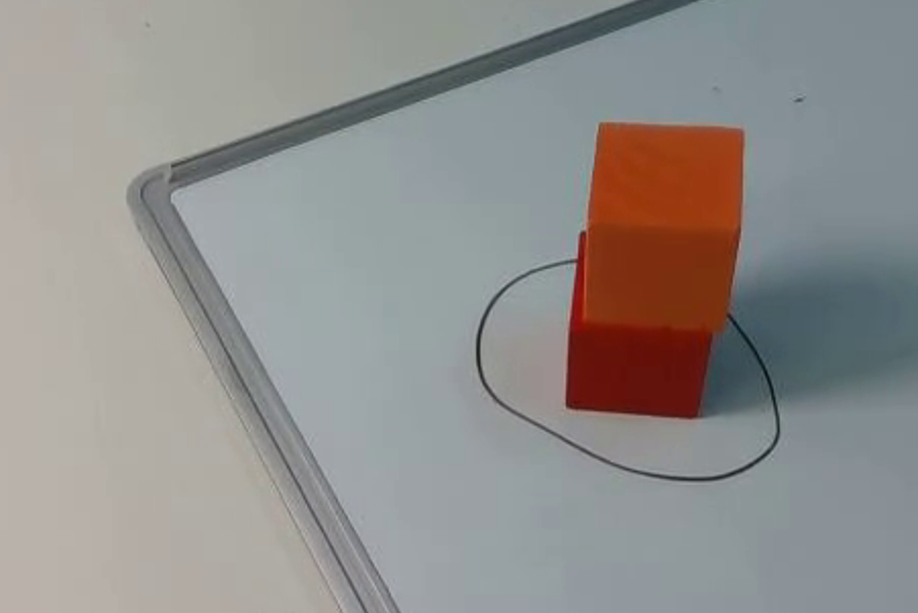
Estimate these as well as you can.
Q: How broad is the orange cube @ column 664, row 182? Use millimetres.
A: 48 millimetres.
Q: Could you estimate how far the orange cube @ column 664, row 182 is from the camera? Use millimetres.
A: 412 millimetres.
Q: The orange cube @ column 664, row 182 — how long is it? Use millimetres.
A: 67 millimetres.
